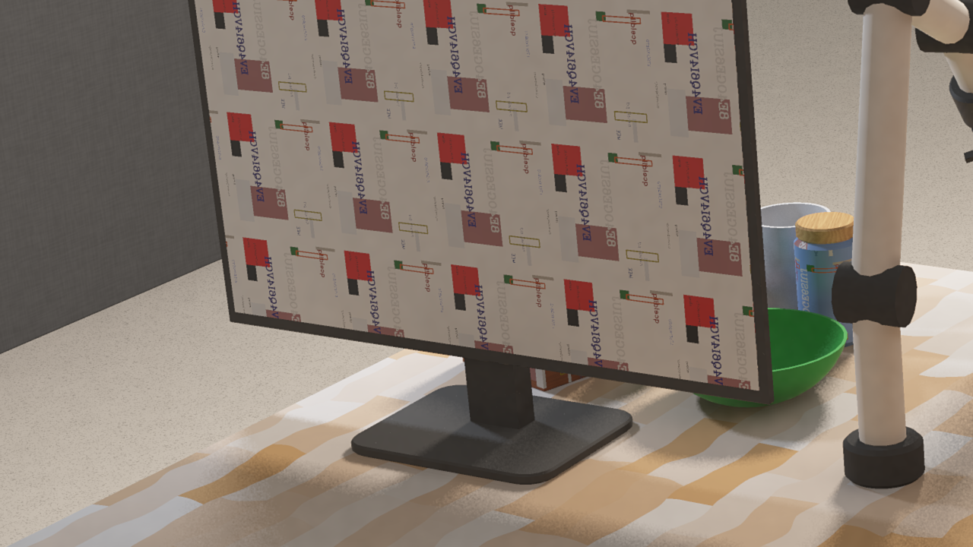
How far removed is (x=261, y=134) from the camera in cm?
266.6

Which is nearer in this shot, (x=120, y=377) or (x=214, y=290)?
(x=120, y=377)

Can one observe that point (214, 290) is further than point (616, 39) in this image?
Yes

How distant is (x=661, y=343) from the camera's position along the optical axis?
246.5 centimetres

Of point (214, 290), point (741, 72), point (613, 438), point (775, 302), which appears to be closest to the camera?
point (741, 72)

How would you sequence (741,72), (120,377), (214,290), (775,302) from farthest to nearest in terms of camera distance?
(214,290), (120,377), (775,302), (741,72)

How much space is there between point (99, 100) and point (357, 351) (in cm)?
76.1

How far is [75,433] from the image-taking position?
4992 mm

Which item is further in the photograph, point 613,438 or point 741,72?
point 613,438

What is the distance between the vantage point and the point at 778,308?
2.83 m

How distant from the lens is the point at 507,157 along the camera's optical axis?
98.52 inches

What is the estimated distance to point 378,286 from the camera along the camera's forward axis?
8.653 ft

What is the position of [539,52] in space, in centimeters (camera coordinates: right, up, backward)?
(4.5, 18.8, -244.7)

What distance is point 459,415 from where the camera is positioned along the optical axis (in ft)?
8.71

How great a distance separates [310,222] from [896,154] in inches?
22.94

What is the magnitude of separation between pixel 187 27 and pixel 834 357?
3298 mm

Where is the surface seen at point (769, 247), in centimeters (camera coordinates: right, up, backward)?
(27.7, 2.6, -280.9)

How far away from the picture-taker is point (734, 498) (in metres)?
2.43

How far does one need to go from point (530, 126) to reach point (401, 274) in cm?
22.2

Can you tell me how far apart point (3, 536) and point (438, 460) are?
2164 millimetres

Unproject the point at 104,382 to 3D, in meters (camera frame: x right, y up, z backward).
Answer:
(-0.695, -0.199, -5.232)

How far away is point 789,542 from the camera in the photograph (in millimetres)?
2333

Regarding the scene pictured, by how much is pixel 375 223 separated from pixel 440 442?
0.21m
